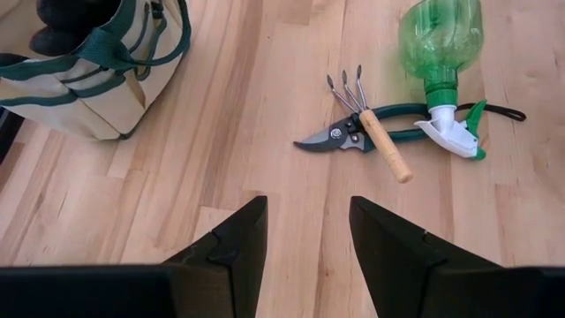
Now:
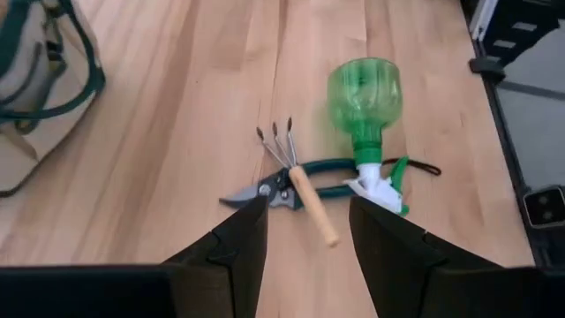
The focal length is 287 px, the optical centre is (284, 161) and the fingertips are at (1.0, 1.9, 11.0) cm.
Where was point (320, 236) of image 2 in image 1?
[391, 173]
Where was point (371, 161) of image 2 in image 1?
[445, 102]
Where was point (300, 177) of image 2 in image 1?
[371, 120]
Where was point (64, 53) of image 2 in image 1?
[164, 12]
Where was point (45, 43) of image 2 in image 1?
[150, 3]
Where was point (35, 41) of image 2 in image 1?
[145, 1]
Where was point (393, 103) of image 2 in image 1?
[472, 42]
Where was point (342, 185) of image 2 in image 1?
[413, 129]
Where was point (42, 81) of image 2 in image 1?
[150, 36]
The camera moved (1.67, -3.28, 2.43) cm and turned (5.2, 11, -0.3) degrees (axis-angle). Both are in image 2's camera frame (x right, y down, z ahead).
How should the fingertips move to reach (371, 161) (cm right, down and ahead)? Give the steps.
Match in image 1: (445, 102)
Lens distortion: small
Without the rotation = (445, 102) rotated by (-5.2, -11, 0.3) degrees = (377, 133)
Disparity in y = 133 − 161 = -28 px
Pixels from centre = 133 − 161 = -28 px
Depth = (focal length × move down − pixels from centre × move ahead) / disparity = (287 × (-3.28) − (-28) × 2.43) / (-28) = (-941.36 − (-68.04)) / (-28) = -873.32 / (-28) = 31.2 cm
Right of the camera = (x − centre x) × depth / focal length = (371 − 284) × 31.2 / 287 = 9.5 cm
Down from the camera = (y − centre y) × depth / focal length = (161 − 161) × 31.2 / 287 = 0.0 cm
From the fingertips = (right, down, depth) − fingertips = (9.5, 0.0, 31.2) − (1.0, 1.9, 11.0) = (8.5, -1.9, 20.2) cm
Between the fingers? no
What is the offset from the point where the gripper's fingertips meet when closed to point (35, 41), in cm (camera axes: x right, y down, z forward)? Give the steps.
Match in image 1: (145, 1)
Lens distortion: small
Without the rotation = (145, 1) rotated by (-5.2, -11, 0.3) degrees = (79, 16)
Disparity in x = 79 − 35 = 44 px
Pixels from centre = 79 − 284 = -205 px
Depth = (focal length × move right − pixels from centre × move ahead) / disparity = (287 × 1.67 − (-205) × 2.43) / 44 = (479.29 − (-498.15)) / 44 = 977.44 / 44 = 22.2 cm
Right of the camera ≈ -19.6 cm
Down from the camera ≈ -9.5 cm
From the fingertips = (right, down, depth) − fingertips = (-19.6, -9.5, 22.2) − (1.0, 1.9, 11.0) = (-20.6, -11.4, 11.2) cm
Between the fingers? no
